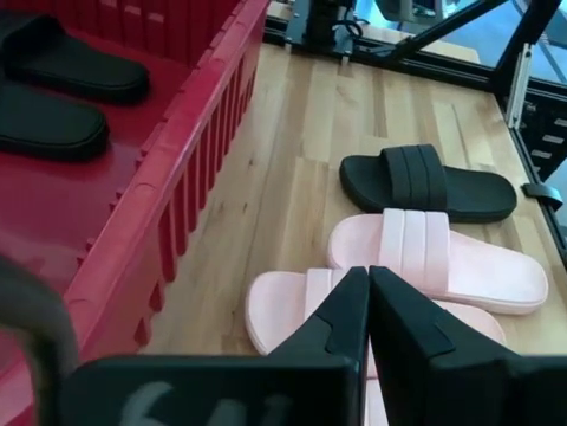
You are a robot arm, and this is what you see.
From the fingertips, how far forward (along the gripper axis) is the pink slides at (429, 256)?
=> ~256 mm
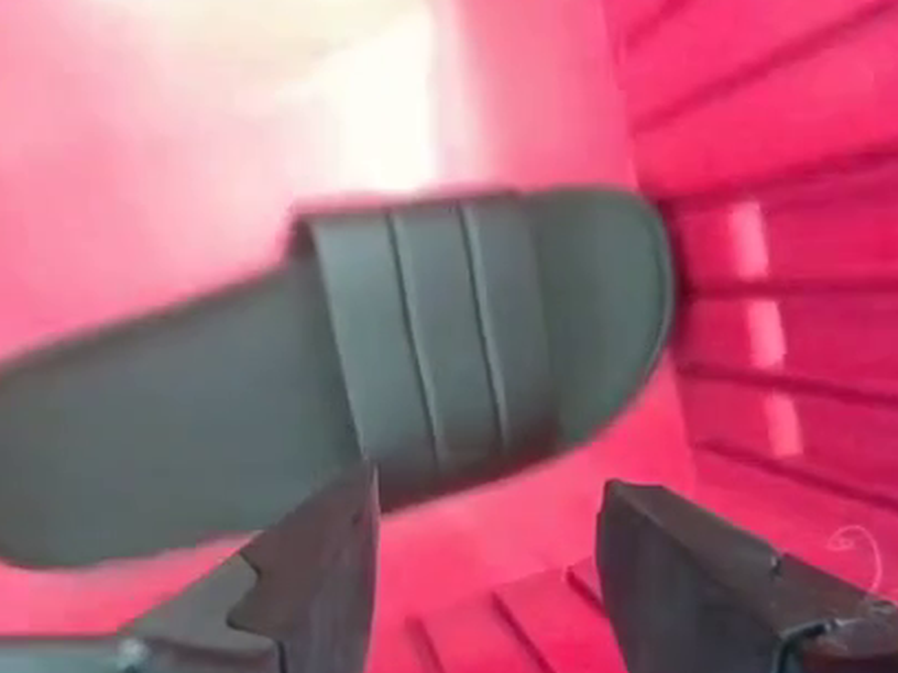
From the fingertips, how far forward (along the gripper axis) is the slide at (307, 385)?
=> ~139 mm
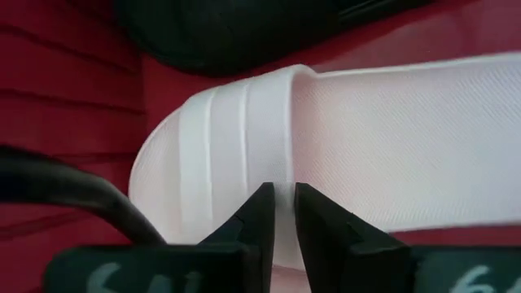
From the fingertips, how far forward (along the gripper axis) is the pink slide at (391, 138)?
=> ~31 mm
